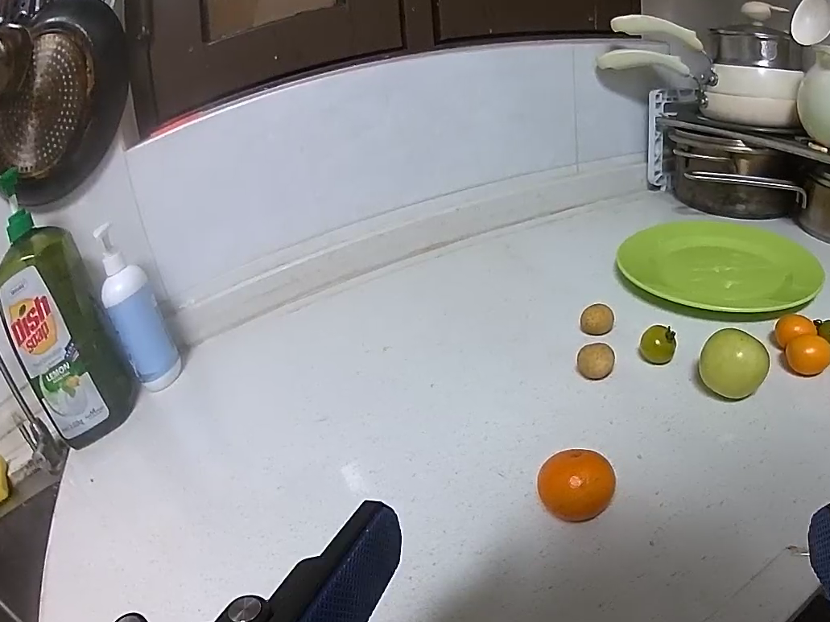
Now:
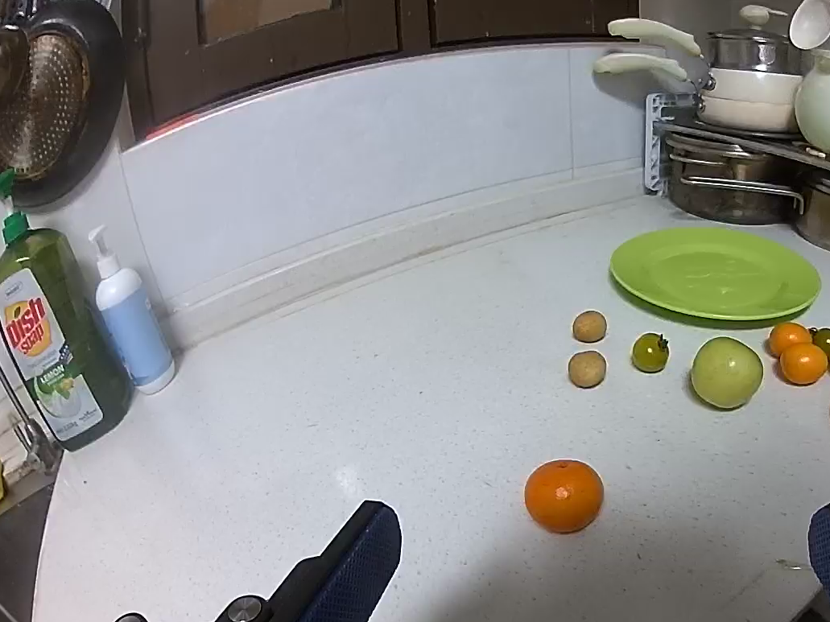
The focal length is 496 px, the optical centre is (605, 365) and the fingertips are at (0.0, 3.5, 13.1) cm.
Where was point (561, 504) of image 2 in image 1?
[574, 493]
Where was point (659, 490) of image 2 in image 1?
[671, 478]
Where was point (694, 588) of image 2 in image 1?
[708, 575]
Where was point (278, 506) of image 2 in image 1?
[291, 500]
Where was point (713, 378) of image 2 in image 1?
[721, 369]
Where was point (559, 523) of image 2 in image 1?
[573, 511]
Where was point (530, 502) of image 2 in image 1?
[544, 491]
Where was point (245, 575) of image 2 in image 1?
[258, 570]
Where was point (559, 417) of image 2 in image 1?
[571, 408]
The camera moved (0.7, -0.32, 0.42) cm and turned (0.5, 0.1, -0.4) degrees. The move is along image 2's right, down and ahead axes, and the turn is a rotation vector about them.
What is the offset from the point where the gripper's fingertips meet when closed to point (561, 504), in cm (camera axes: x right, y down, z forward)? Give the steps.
Match in image 1: (574, 493)
Lens distortion: too large to triangulate
Depth ≈ 25.0 cm
Right of the camera ≈ -2.3 cm
Down from the camera ≈ 7.3 cm
Offset = (right, down, depth) - fingertips = (-2.3, 7.3, 25.0) - (0.0, 3.5, 13.1) = (-2.3, 3.8, 11.9) cm
If I closed now, would that point be between the fingertips? no
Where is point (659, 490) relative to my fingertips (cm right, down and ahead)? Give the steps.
Match in image 1: (671, 478)
Lens distortion: too large to triangulate
Depth ≈ 29.1 cm
Right of the camera ≈ 3.3 cm
Down from the camera ≈ 7.5 cm
Offset = (right, down, depth) - fingertips = (3.3, 7.5, 29.1) - (0.0, 3.5, 13.1) = (3.3, 4.0, 16.0) cm
If I closed now, would that point be between the fingertips? no
